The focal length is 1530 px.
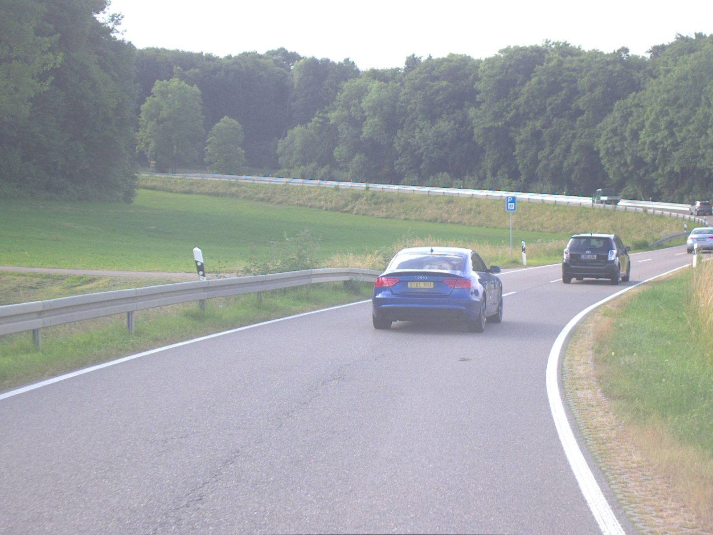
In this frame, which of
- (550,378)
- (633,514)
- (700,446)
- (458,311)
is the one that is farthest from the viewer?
(458,311)

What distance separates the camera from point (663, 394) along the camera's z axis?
1483cm

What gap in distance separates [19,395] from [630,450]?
559cm

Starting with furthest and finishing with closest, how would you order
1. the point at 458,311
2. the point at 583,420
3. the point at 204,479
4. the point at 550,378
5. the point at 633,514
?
the point at 458,311
the point at 550,378
the point at 583,420
the point at 204,479
the point at 633,514

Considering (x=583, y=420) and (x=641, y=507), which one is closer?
(x=641, y=507)

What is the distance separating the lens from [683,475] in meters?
10.2

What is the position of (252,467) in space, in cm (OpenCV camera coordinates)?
(-68, 130, 1007)

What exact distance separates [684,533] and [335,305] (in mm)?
23571

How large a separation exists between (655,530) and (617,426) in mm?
4780

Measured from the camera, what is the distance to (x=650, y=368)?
17.6 metres

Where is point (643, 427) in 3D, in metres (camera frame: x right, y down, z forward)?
(2.42, 1.34, 12.86)

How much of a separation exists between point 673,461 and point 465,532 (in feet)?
10.5

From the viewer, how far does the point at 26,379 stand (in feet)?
49.7

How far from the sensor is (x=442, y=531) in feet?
26.3

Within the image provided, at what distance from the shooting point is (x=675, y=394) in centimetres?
1450

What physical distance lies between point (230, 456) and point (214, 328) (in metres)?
13.0

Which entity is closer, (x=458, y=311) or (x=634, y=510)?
(x=634, y=510)

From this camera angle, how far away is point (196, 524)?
8.04 meters

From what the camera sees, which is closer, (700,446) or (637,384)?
(700,446)

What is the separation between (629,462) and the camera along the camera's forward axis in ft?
36.1

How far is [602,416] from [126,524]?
664cm

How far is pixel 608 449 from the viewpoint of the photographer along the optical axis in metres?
11.7

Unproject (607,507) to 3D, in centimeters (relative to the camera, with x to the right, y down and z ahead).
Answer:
(148, 140, 899)
